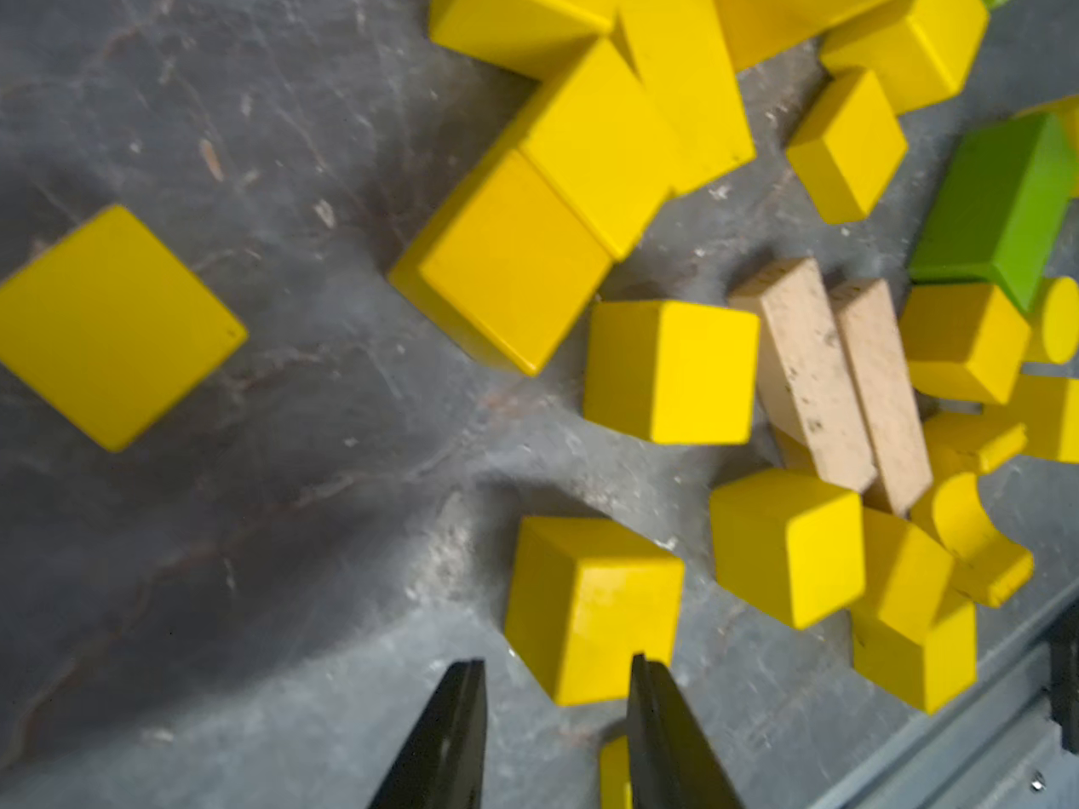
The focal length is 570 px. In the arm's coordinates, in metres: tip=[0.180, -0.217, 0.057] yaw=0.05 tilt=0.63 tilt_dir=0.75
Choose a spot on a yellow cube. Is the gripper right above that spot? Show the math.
Yellow cube: pixel (593, 606)
Going straight down, the gripper lands at: (457, 586)
Error right in the image ≈ 0.019 m
Error up in the image ≈ 0.003 m
Image right, in the arm's axes = (cos(yaw), sin(yaw)) = (cos(0.05), sin(0.05)) = (0.999, 0.050)
Image up, in the arm's axes = (-sin(yaw), cos(yaw)) = (-0.050, 0.999)
Move = error right * image right + error up * image up = 0.019 * (0.999, 0.050) + 0.003 * (-0.050, 0.999) = (0.019, 0.004) m
New position = tip + move = (0.180, -0.217) + (0.019, 0.004) = (0.199, -0.213) m
Distance to move = sqrt(0.019^2 + 0.004^2) = 0.019 m
Lined up (within 0.02 m)? 0.019 < 0.02, so yes
